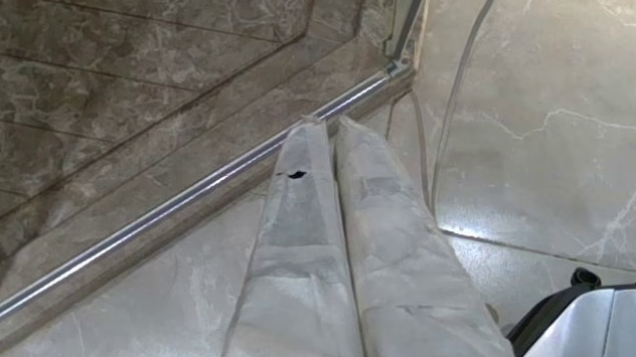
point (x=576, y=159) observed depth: 72.7 cm.
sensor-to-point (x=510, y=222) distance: 70.5 cm.
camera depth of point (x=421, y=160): 71.2 cm.
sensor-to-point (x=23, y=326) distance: 61.3 cm.
